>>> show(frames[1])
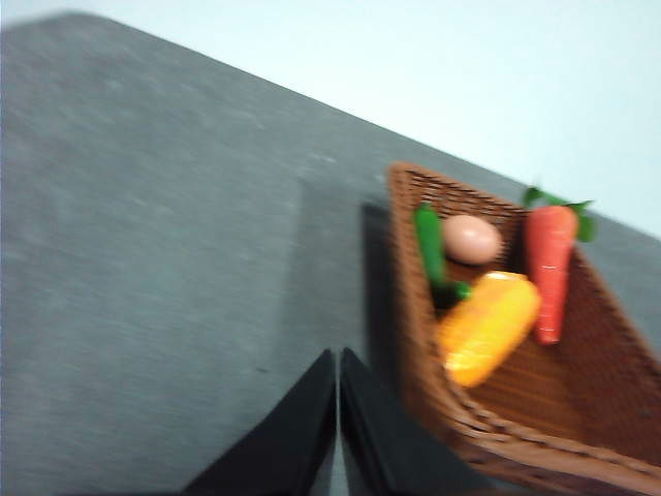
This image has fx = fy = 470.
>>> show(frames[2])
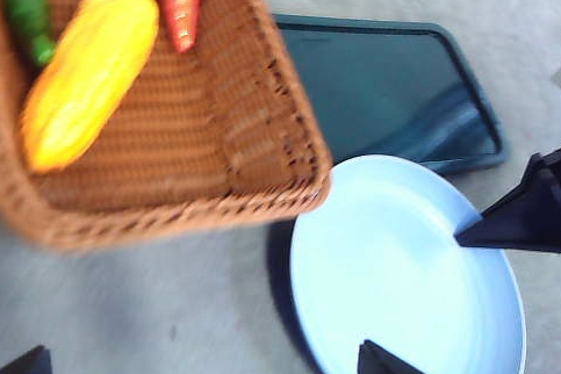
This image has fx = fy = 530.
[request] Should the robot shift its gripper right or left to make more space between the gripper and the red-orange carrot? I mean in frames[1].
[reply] Left.
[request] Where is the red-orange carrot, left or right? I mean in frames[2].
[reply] Left.
